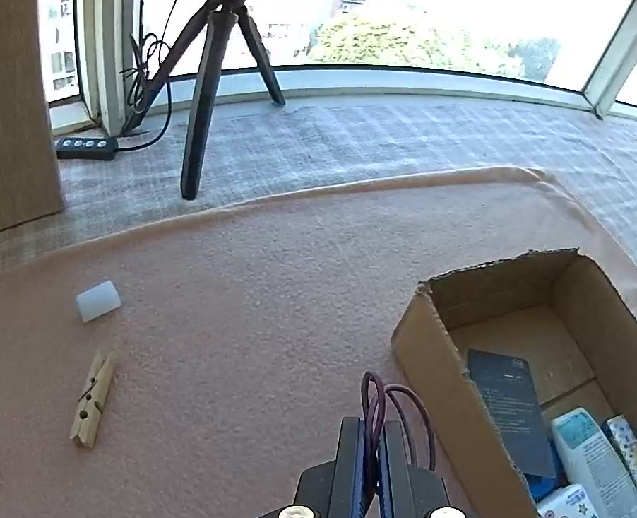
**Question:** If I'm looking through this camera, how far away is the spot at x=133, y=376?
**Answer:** 24.5 cm

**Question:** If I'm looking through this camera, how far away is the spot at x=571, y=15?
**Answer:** 60.3 cm

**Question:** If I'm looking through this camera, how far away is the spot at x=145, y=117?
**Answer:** 43.4 cm

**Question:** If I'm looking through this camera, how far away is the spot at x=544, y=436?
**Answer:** 23.3 cm

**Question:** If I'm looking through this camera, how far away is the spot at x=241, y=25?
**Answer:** 35.1 cm

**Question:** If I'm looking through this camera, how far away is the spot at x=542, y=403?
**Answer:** 26.7 cm

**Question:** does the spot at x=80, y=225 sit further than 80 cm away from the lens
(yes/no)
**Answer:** no

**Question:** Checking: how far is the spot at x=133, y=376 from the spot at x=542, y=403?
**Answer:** 27.8 cm

